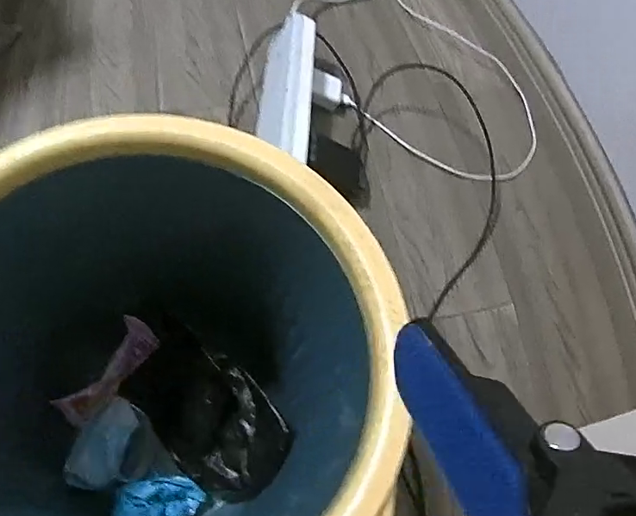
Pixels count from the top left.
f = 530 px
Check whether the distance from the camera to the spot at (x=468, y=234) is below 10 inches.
nope
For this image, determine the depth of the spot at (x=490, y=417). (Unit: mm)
approximately 86 millimetres
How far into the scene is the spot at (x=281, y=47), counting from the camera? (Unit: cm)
approximately 58.9 centimetres
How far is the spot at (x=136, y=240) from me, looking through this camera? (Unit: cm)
approximately 32.4 centimetres
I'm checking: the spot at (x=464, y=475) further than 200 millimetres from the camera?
nope
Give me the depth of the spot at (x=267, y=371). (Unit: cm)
approximately 41.2 centimetres
